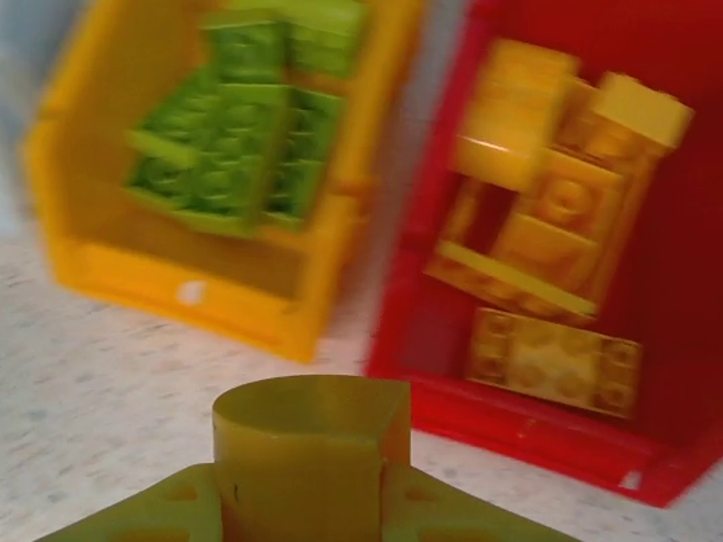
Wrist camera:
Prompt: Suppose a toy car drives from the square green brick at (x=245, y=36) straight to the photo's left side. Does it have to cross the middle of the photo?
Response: No

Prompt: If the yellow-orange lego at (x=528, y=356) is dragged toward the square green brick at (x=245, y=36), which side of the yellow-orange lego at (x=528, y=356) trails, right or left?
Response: Right

